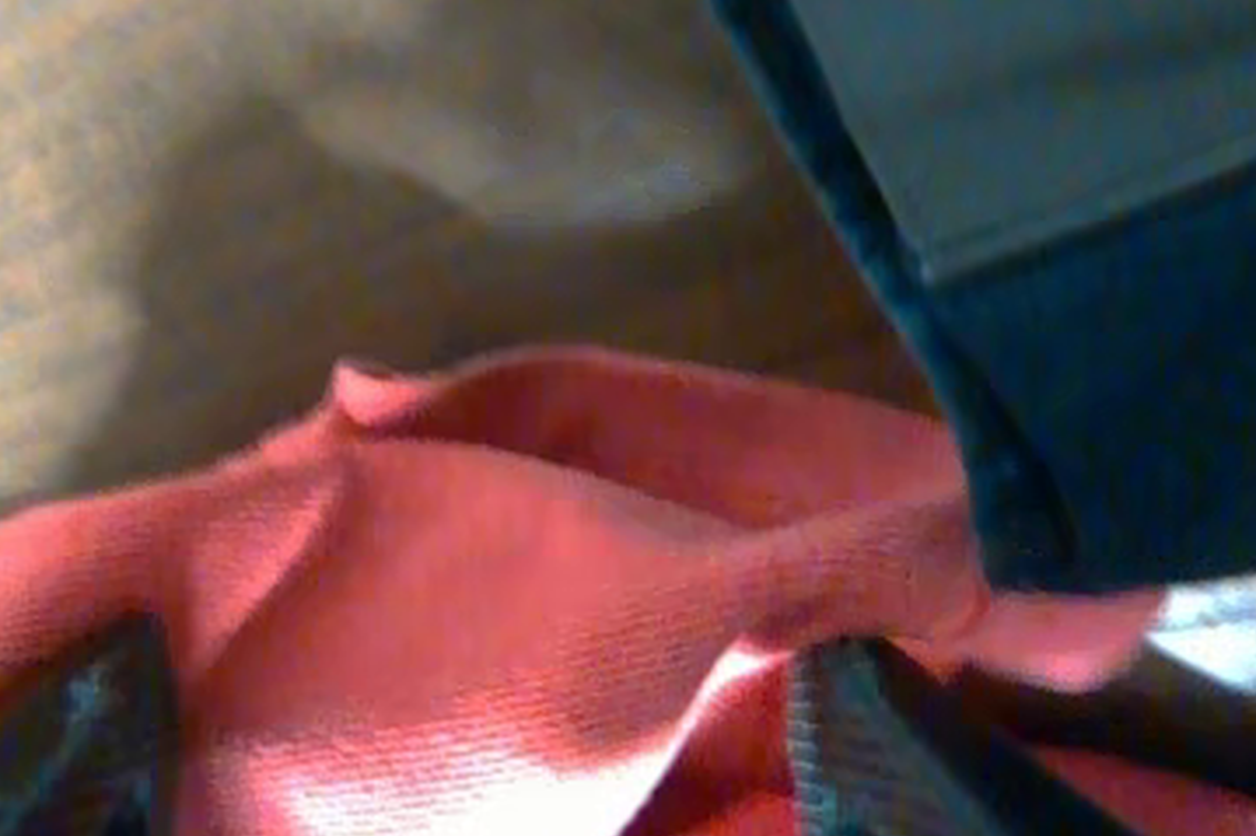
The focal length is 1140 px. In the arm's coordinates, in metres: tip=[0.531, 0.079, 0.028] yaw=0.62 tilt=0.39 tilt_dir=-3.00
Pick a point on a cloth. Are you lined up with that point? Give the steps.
Cloth: at (491, 592)
Going straight down, the gripper lands at: (474, 699)
Gap right in the picture ≈ -0.002 m
Gap up in the picture ≈ 0.005 m
Picture right, in the arm's axes = (cos(yaw), sin(yaw)) = (cos(0.62), sin(0.62)) = (0.814, 0.581)
Picture up, in the arm's axes = (-sin(yaw), cos(yaw)) = (-0.581, 0.814)
Move = gap right * picture right + gap up * picture up = -0.002 * (0.814, 0.581) + 0.005 * (-0.581, 0.814) = (-0.005, 0.003) m
Goal = tip + move = (0.531, 0.079) + (-0.005, 0.003) = (0.526, 0.082) m
Distance to move = sqrt((-0.005)^2 + 0.003^2) = 0.006 m
Lined up (within 0.02 m)? 0.006 < 0.02, so yes
